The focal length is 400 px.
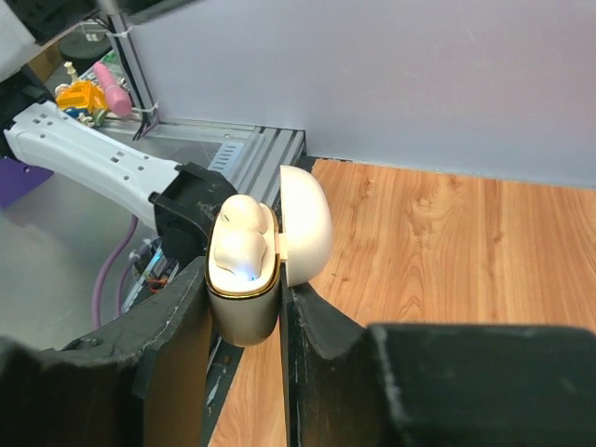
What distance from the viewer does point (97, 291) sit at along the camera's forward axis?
0.489 m

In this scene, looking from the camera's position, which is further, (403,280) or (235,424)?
(403,280)

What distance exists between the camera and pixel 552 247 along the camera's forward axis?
1.651 ft

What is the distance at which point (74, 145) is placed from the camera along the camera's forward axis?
1.311ft

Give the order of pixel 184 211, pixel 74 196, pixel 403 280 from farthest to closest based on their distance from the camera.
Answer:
pixel 74 196 → pixel 403 280 → pixel 184 211

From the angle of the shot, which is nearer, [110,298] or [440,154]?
[110,298]

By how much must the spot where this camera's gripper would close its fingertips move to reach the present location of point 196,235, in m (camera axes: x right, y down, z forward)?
(-0.080, -0.006, 0.236)

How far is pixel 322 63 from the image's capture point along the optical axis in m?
0.594

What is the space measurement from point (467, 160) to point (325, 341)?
2.073 feet

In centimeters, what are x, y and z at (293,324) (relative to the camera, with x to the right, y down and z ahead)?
(-0.1, 2.3, 9.0)

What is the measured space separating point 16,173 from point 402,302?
609 millimetres

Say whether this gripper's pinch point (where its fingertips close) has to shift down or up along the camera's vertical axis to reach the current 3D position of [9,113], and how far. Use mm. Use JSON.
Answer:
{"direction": "up", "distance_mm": 136}

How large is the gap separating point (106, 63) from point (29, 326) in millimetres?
642

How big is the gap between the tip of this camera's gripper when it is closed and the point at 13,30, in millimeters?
299

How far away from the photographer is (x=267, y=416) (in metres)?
0.386

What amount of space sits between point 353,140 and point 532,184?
10.38 inches

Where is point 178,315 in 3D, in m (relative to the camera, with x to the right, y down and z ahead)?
(-0.028, 0.021, 0.090)

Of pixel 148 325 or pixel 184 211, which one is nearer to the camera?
pixel 148 325

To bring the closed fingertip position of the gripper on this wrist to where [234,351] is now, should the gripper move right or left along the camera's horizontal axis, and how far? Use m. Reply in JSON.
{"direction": "left", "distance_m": 0.052}

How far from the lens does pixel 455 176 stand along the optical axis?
598mm

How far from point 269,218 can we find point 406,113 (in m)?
0.544

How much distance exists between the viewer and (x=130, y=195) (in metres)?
0.392

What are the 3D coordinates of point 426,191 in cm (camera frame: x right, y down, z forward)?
(18.0, -4.5, 58.0)

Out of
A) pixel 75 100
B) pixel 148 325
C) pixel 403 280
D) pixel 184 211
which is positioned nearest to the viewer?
pixel 148 325

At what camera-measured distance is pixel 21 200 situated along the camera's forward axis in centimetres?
62.1

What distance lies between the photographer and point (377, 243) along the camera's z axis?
52.2 centimetres

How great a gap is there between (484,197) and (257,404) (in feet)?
1.318
